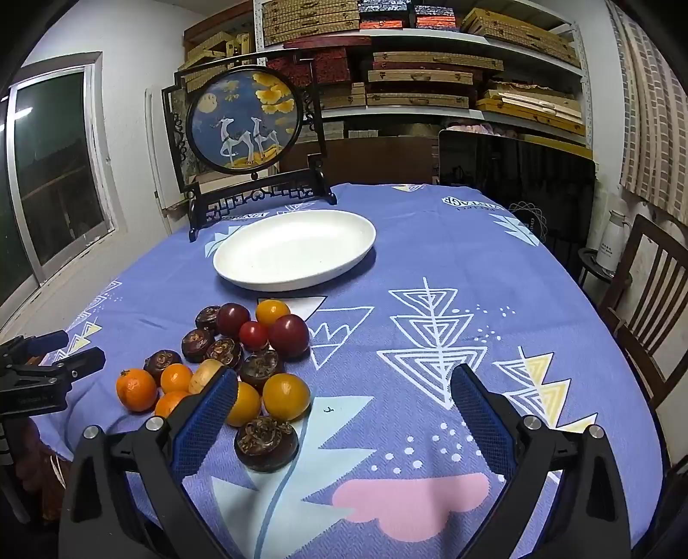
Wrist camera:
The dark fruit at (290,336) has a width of 3.8 centimeters.
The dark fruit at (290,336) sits 23.0 centimeters from the camera.
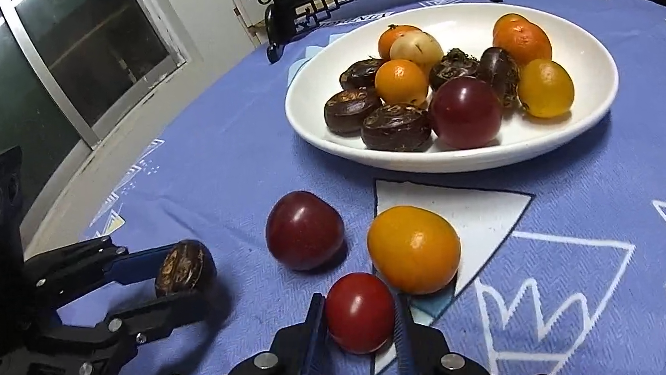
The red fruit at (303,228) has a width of 3.7 centimeters.
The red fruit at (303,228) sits 13.7 centimeters from the camera.
